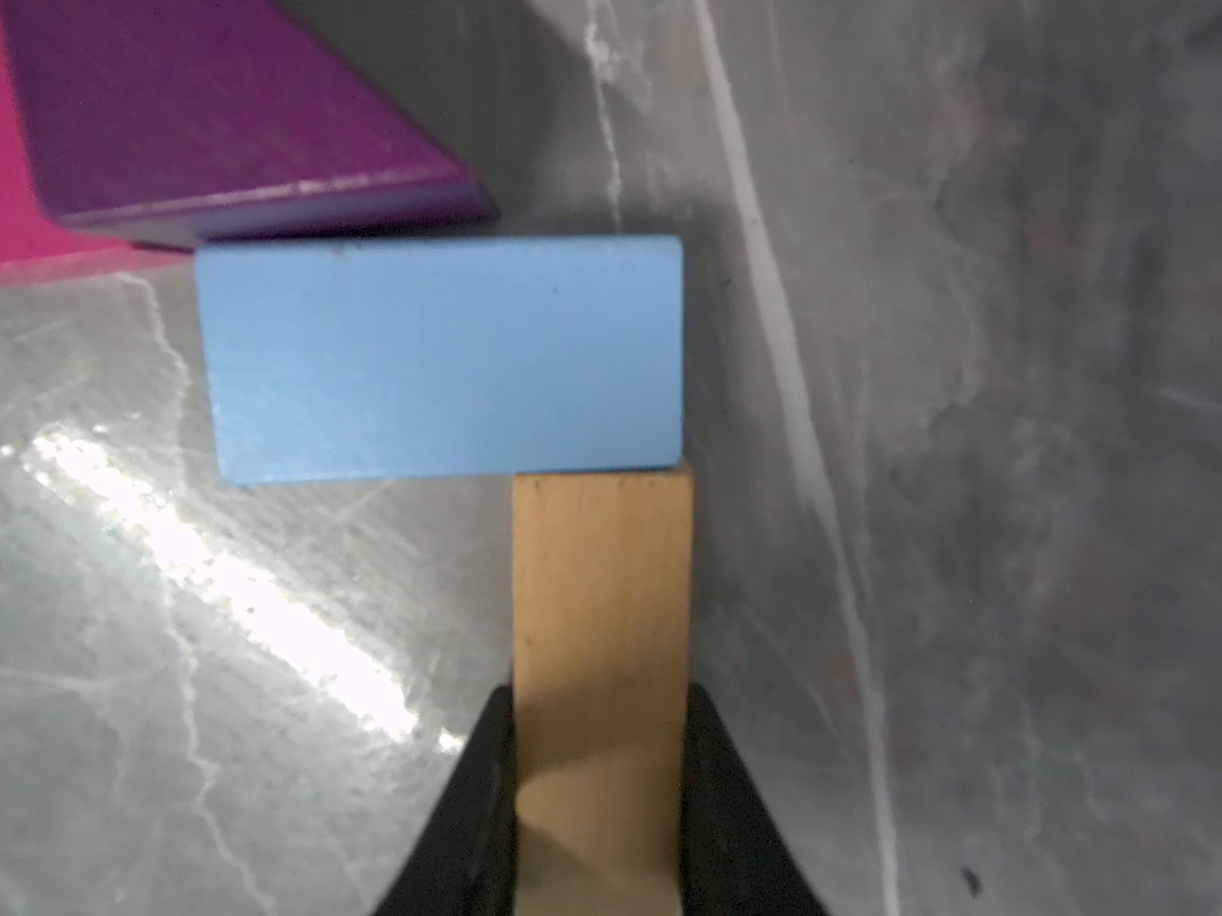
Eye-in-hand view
### Which way, left or right in the image, would the scuffed light blue rectangular block located at column 394, row 357 be shoved if the purple triangle located at column 201, row 126 were pushed straight into it?
right

### Would cropping away the left half of this picture keep the scuffed light blue rectangular block located at column 394, row 357 in view?
no

### Is the pixel column number of the purple triangle located at column 201, row 126 higher than that of the image's centre column?
no

